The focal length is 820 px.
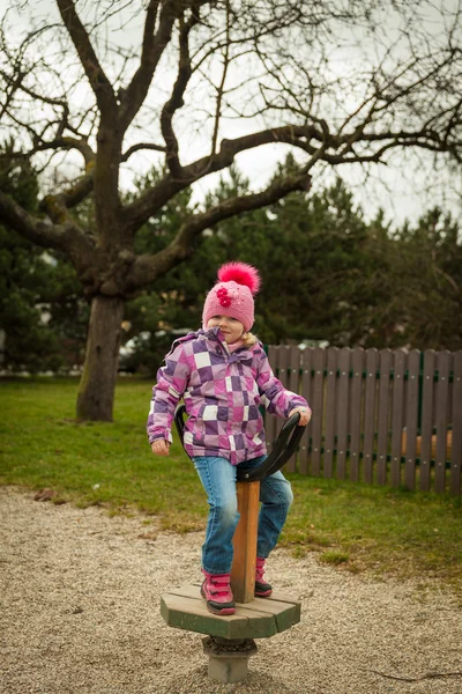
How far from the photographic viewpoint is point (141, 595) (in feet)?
17.4

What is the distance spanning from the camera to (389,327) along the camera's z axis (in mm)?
25641

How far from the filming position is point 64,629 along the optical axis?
4.56 m

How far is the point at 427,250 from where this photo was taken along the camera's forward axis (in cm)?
1877

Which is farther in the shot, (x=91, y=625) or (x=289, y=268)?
(x=289, y=268)

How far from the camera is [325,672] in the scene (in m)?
4.02

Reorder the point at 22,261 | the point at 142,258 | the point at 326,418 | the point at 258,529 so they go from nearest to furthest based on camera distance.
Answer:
the point at 258,529 → the point at 326,418 → the point at 142,258 → the point at 22,261

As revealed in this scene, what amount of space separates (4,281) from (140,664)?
2016cm

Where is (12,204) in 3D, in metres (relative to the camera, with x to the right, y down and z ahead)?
(-3.54, -2.31, 13.24)

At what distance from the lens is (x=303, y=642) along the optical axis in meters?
4.48

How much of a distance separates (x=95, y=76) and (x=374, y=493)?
7.38 m

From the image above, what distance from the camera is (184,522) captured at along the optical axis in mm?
7422

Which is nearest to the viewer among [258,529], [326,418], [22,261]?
[258,529]

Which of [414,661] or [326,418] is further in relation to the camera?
[326,418]

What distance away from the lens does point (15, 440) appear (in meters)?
12.1

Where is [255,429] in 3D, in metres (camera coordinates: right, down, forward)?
(0.12, 0.39, 3.86)

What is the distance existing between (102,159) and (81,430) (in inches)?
174

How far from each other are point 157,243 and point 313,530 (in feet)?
66.4

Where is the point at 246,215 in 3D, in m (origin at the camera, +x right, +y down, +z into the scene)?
(0.51, -4.29, 26.80)

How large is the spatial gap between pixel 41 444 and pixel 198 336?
8.30 metres

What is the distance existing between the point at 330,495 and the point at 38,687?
18.9 ft

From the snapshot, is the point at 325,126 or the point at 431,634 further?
the point at 325,126

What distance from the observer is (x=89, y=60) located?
12102 millimetres
